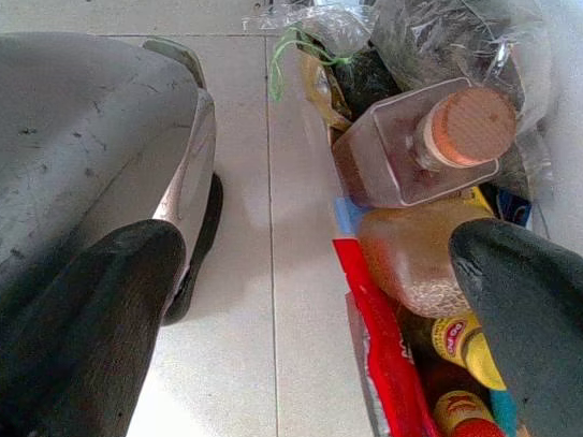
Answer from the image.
The surface at [157, 257] lies at a distance from the surface at [310, 275] of about 19.5 inches.
The surface at [382, 345] and the surface at [478, 132] sit about 5.2 inches from each other.
From where the picture was taken, the surface at [310, 275] is about 22.4 inches away.
